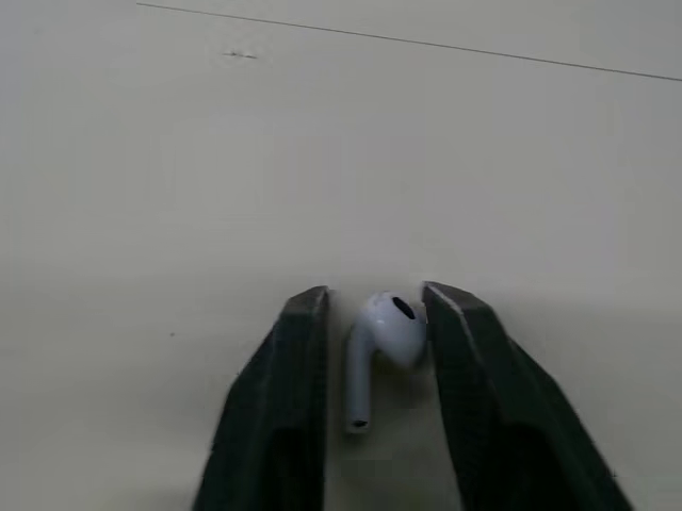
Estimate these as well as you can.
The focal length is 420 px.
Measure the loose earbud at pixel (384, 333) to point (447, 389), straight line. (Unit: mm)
18
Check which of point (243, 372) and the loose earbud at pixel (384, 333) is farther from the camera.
loose earbud at pixel (384, 333)
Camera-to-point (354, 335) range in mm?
92
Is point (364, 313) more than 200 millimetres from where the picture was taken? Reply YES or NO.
NO
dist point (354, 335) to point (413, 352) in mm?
14
